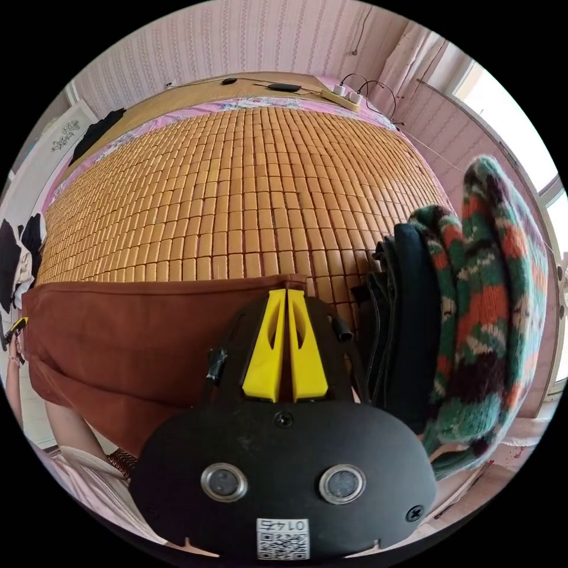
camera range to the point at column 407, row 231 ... 12.5 centimetres
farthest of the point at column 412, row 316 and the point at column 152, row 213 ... the point at column 152, row 213
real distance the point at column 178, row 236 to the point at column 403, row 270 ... 25.3 centimetres
